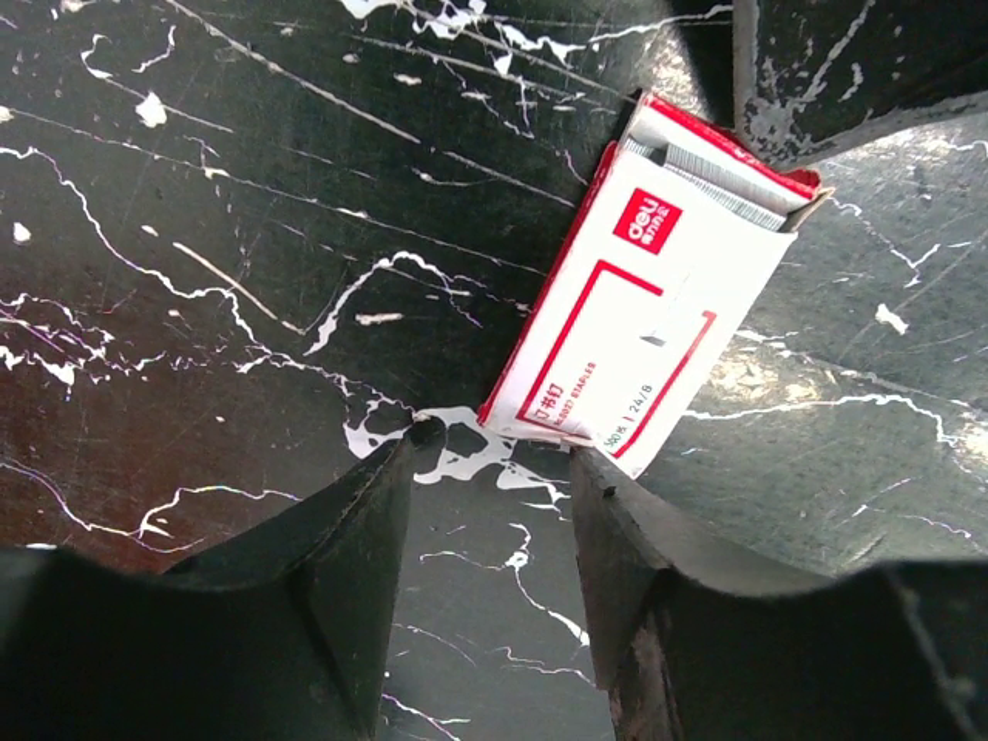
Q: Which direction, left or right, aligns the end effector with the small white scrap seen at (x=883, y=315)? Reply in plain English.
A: Horizontally, the small white scrap seen at (x=883, y=315) is offset from the gripper to the right.
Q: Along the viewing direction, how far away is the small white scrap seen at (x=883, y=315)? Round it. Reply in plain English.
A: The small white scrap seen at (x=883, y=315) sits 13 centimetres from the camera.
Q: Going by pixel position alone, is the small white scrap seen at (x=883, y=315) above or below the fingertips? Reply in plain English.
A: The small white scrap seen at (x=883, y=315) appears above the fingertips in the photo.
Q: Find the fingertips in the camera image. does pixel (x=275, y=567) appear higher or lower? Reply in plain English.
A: In the camera image, pixel (x=275, y=567) appears lower than the fingertips.
